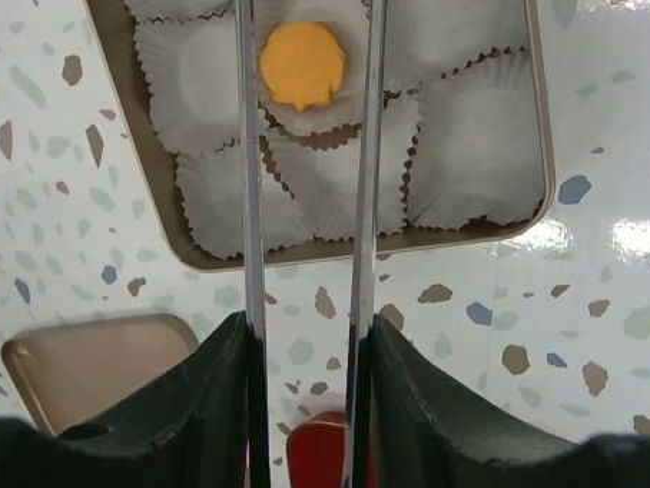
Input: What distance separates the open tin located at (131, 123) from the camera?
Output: around 0.288 m
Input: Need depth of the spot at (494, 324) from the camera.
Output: around 0.305 m
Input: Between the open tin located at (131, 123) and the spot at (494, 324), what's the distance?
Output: around 0.219 m
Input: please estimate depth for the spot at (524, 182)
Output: around 0.266 m
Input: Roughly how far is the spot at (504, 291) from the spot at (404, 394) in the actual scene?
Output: around 0.221 m
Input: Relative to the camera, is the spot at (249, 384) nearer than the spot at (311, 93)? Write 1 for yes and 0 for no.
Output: 1
